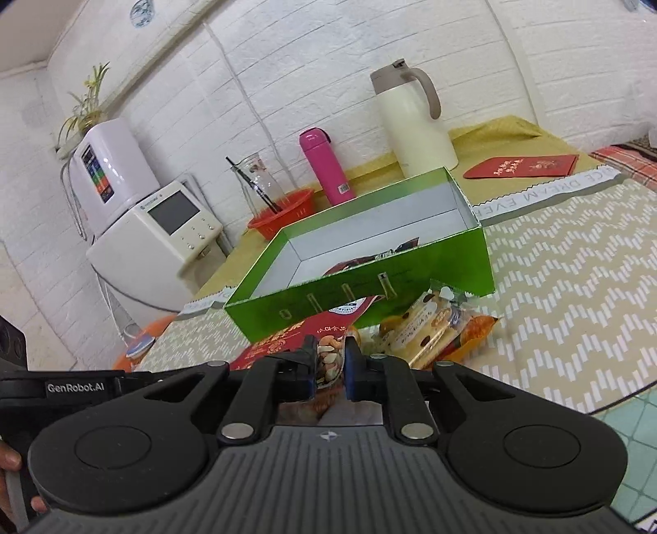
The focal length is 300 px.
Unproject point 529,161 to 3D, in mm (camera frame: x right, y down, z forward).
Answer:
(359, -190, 442)

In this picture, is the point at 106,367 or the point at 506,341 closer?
the point at 506,341

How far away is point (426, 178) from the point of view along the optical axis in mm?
408

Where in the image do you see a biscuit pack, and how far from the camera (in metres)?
[427, 328], 0.196 metres

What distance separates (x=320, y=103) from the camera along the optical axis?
689mm

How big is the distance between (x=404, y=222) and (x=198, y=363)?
367mm

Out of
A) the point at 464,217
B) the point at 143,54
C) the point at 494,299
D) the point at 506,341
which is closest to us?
the point at 506,341

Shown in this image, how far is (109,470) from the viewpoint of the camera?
0.036 m

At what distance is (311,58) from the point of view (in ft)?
2.061

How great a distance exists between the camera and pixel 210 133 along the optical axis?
2.571 ft

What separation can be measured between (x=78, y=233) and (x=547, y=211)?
1365 millimetres

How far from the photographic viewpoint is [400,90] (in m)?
0.537

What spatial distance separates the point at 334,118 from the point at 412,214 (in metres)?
0.408

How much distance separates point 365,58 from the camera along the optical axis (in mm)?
605

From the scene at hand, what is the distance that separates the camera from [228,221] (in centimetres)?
93.0

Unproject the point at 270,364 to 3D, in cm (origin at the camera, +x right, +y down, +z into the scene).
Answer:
(-1.9, 3.2, 9.4)

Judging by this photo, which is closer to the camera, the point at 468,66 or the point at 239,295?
the point at 239,295

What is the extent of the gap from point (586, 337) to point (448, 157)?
0.521 metres
